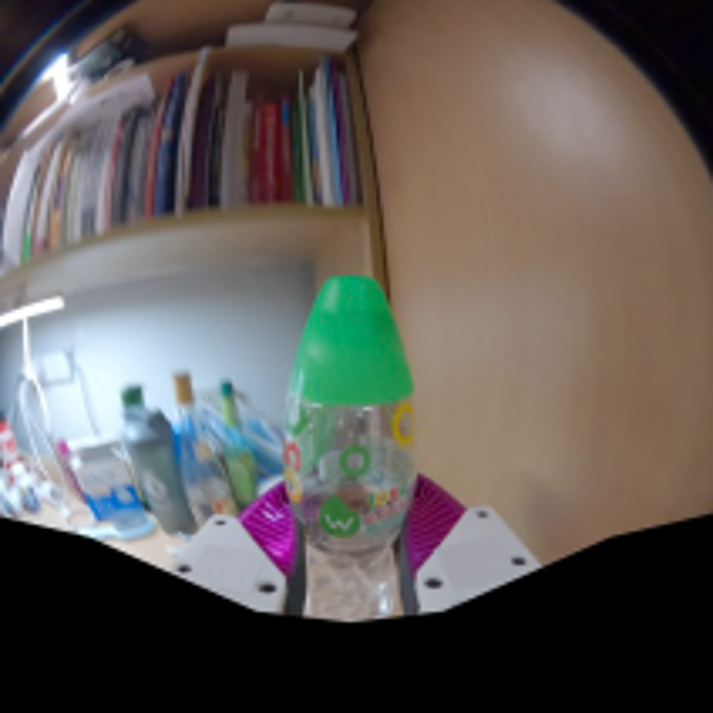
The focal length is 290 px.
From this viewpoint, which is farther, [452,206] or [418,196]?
[418,196]

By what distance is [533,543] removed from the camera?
17.6 centimetres

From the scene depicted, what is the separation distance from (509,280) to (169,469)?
47.8 centimetres

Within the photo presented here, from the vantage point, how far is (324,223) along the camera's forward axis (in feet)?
1.14

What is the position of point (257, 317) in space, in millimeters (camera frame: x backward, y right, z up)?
(-661, -232, 91)

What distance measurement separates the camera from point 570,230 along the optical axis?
0.14m

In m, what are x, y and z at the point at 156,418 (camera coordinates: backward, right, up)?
(-0.350, -0.292, -0.092)

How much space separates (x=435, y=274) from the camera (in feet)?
0.90

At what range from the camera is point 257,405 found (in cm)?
67.5

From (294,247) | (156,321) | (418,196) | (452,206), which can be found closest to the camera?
(452,206)

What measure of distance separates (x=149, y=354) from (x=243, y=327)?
0.24m

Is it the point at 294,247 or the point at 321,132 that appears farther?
the point at 294,247

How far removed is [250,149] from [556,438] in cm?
47.4

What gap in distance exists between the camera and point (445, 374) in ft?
0.93

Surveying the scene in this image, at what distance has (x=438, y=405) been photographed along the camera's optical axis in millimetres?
298

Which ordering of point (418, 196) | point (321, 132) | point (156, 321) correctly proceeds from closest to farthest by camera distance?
point (418, 196)
point (321, 132)
point (156, 321)

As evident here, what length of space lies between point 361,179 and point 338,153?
51 millimetres

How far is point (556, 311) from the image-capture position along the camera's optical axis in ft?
0.53

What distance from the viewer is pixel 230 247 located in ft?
1.28

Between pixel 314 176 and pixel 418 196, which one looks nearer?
pixel 418 196

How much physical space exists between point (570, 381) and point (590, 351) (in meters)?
0.03

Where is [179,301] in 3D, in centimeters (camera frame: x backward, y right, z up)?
(-58.4, -40.7, 12.8)

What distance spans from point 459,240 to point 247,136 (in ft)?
1.05
